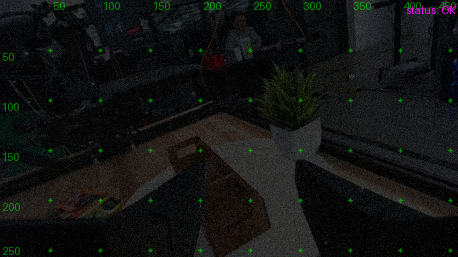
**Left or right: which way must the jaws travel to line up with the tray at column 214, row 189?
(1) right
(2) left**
(2) left

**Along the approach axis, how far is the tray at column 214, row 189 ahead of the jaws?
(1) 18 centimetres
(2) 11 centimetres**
(1) 18 centimetres

